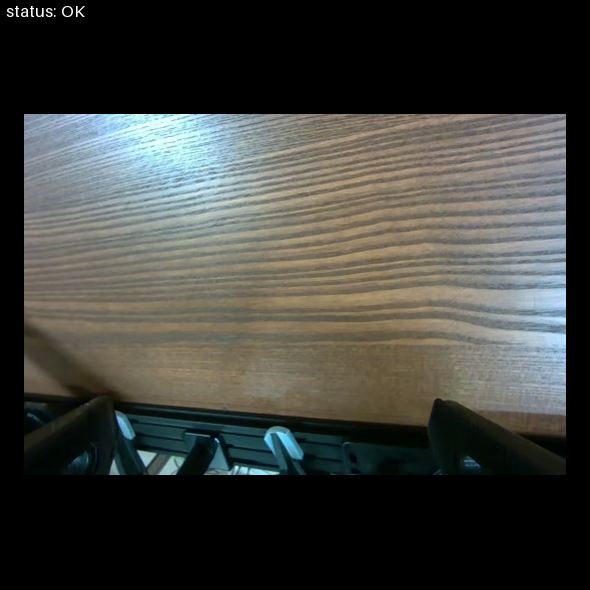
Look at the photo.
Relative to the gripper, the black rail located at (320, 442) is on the right.
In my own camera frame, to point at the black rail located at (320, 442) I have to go down.
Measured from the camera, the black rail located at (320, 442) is 29.6 centimeters away.
